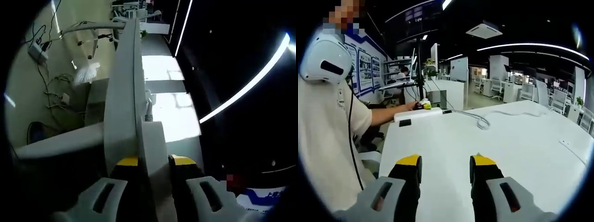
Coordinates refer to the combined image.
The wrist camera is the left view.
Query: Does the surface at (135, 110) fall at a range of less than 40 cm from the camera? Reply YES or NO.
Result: YES
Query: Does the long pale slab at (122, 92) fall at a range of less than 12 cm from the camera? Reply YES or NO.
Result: NO
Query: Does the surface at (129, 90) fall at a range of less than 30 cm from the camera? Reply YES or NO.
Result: YES
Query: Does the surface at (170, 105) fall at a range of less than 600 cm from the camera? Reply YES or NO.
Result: YES
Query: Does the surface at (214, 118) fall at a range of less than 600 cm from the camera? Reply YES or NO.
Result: YES
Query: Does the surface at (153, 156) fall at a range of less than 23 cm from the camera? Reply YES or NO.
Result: YES
